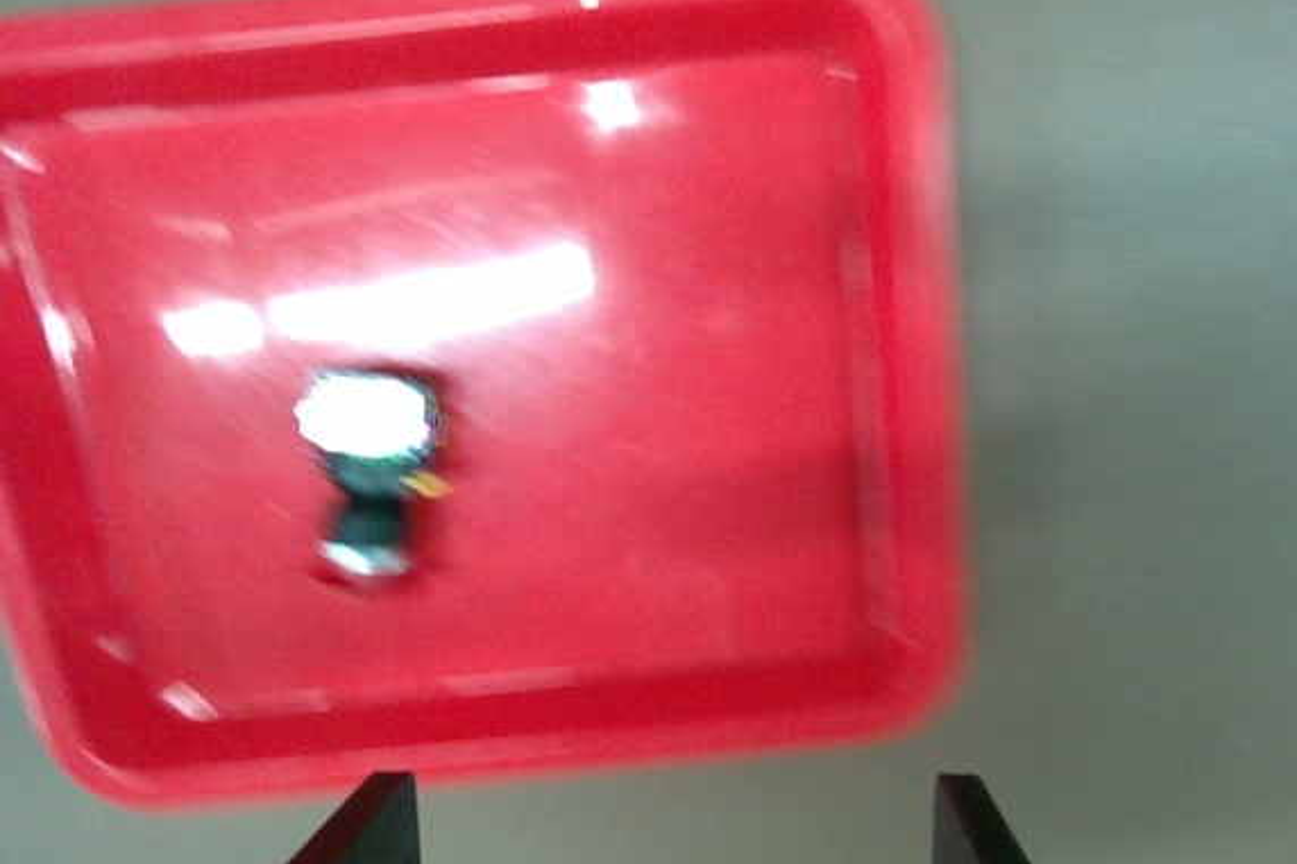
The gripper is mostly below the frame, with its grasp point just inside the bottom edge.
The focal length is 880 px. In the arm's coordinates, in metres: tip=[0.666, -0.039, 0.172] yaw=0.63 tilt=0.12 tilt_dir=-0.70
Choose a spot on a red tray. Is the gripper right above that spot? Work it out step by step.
Red tray: pixel (631, 200)
Where the gripper would land: (692, 568)
Gap right in the image ≈ -0.017 m
Gap up in the image ≈ 0.133 m
Image right, in the arm's axes = (cos(yaw), sin(yaw)) = (cos(0.63), sin(0.63)) = (0.808, 0.589)
Image up, in the arm's axes = (-sin(yaw), cos(yaw)) = (-0.589, 0.808)
Move = gap right × image right + gap up × image up = -0.017 × (0.808, 0.589) + 0.133 × (-0.589, 0.808) = (-0.092, 0.097) m
New position = tip + move = (0.666, -0.039) + (-0.092, 0.097) = (0.574, 0.058) m
Distance to move = √((-0.092)² + 0.097²) = 0.134 m
Lined up (within 0.02 m)? 0.134 ≥ 0.02, so no
